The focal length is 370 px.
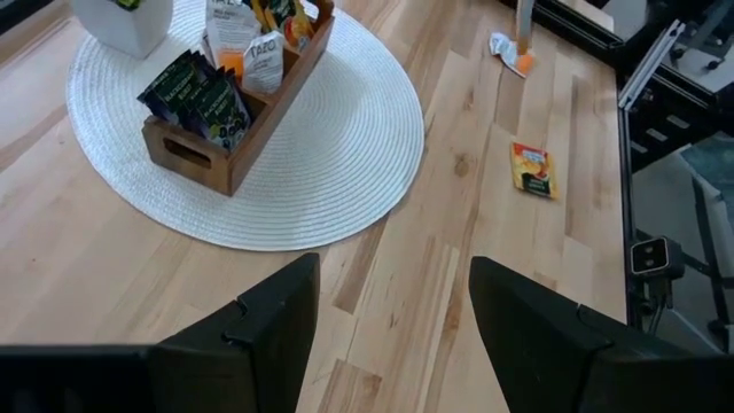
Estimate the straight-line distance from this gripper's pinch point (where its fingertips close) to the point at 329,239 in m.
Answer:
0.26

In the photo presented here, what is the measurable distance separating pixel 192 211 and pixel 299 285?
290 mm

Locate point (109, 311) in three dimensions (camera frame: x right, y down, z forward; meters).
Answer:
(-0.199, 0.078, 0.282)

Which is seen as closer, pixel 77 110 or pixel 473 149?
pixel 77 110

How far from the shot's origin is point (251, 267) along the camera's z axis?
0.33 metres

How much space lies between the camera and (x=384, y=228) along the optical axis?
39.1cm

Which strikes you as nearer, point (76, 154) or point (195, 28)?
point (76, 154)

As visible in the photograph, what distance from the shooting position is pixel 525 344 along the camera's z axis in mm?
78

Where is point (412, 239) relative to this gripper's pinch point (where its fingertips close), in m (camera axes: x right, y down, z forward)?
(0.035, 0.012, 0.286)

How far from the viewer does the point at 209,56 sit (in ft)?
1.10

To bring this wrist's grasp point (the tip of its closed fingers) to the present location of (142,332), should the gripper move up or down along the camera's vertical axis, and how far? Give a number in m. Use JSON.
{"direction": "down", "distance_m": 0.075}

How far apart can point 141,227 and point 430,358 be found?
0.28m

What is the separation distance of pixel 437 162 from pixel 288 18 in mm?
234

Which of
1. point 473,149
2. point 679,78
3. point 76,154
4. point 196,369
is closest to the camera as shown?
point 196,369

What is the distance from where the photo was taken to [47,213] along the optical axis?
296mm

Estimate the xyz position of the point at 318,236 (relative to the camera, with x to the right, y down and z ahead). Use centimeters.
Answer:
(-5.0, 2.6, 36.1)

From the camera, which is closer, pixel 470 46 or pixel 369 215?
pixel 369 215

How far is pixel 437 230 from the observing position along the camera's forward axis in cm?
41.1

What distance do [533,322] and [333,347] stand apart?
27.4cm

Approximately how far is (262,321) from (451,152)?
43.5 cm

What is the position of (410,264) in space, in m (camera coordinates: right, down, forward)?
(0.041, 0.056, 0.383)

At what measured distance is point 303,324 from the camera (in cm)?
8.6

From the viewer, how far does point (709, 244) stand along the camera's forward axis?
2.10 m

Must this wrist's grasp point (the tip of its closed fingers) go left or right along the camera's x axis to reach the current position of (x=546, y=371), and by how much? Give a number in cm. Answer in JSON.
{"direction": "right", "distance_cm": 2.4}

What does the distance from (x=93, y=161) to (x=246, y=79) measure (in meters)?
0.15

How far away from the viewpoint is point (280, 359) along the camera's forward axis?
0.07 m

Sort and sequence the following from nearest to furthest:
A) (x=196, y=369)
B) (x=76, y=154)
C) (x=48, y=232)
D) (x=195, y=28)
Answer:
(x=196, y=369)
(x=48, y=232)
(x=76, y=154)
(x=195, y=28)
